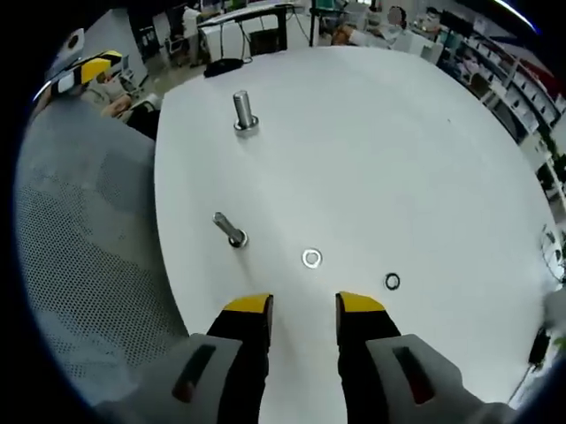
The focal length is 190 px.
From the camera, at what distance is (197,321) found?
0.148 m

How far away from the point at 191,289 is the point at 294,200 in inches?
5.92

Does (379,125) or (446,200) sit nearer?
(446,200)

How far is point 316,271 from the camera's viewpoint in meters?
0.174

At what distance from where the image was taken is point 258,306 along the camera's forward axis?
8.6cm

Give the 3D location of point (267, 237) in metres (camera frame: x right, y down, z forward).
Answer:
(-0.029, 0.026, 0.189)

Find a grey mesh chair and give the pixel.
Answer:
(80, 265)

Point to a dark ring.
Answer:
(392, 281)

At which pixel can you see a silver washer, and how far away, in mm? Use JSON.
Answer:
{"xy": [311, 258], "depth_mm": 180}

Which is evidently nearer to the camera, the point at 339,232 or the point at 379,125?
the point at 339,232

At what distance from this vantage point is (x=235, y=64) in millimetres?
375

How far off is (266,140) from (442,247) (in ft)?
0.913

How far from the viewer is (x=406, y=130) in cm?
26.6

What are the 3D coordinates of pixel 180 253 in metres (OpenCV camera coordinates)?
(-0.130, 0.046, 0.179)

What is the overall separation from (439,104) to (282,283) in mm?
578

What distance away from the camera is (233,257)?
0.589 ft

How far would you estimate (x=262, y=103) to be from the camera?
29.2 cm

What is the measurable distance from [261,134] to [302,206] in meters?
0.131

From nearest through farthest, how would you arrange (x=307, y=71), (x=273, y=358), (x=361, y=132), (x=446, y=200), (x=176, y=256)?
(x=273, y=358) < (x=176, y=256) < (x=446, y=200) < (x=361, y=132) < (x=307, y=71)

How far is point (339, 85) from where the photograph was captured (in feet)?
1.071
